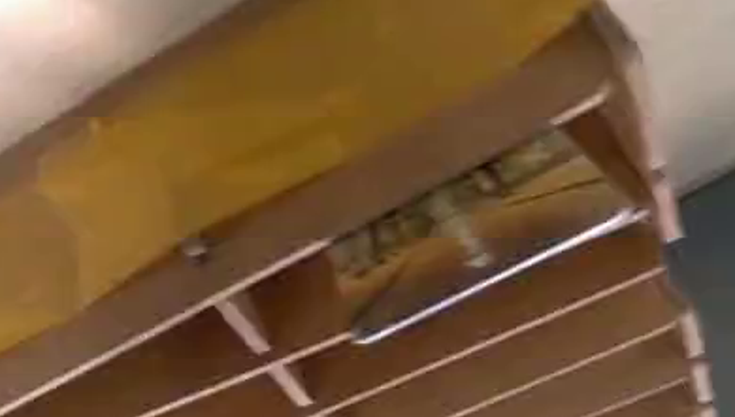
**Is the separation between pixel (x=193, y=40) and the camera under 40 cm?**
yes

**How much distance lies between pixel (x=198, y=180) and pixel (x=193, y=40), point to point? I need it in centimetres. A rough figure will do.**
~4 cm

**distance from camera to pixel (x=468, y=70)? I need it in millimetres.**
~181 mm

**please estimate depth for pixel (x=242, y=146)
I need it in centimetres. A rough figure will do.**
~19 cm

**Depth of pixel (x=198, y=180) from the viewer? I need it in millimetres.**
~189 mm

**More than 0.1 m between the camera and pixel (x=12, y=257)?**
yes

